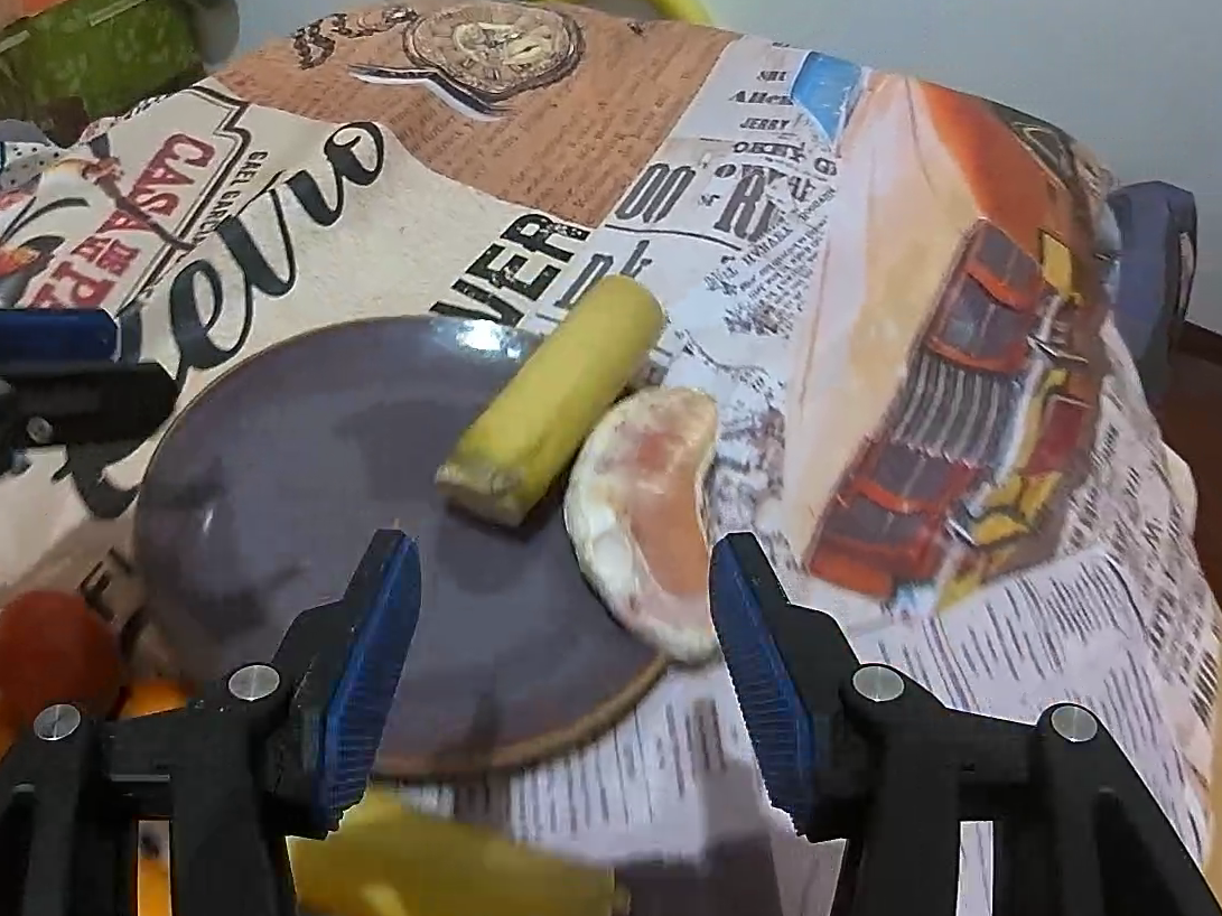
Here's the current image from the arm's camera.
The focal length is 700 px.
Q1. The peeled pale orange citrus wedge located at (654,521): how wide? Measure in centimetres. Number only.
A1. 4.6

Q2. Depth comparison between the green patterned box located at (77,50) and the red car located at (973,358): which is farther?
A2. green patterned box

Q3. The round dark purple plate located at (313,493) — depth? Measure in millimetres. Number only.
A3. 238

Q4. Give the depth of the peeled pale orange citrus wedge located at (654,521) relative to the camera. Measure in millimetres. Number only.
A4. 215

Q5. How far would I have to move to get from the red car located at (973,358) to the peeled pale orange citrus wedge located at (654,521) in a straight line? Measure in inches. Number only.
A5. 7.4

